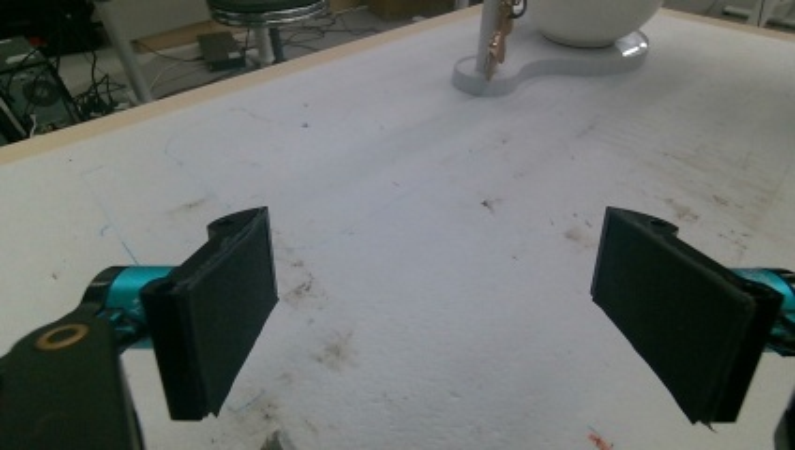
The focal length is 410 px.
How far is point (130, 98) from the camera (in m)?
1.587
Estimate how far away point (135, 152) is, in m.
0.285
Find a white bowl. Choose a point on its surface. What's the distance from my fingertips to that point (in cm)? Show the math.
Where the fingertips would meet: pixel (432, 252), depth ≈ 11.4 cm
White bowl: pixel (578, 23), depth ≈ 37.4 cm
Ahead = object depth − fingertip depth = 37.4 − 11.4 = 26.0 cm
Right of the fingertips ≈ 15.8 cm
Down from the fingertips ≈ -19.4 cm
Distance = √(ahead² + right² + down²) = √(26.0² + 15.8² + (-19.4)²) = 36.1 cm
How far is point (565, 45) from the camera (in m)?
0.405
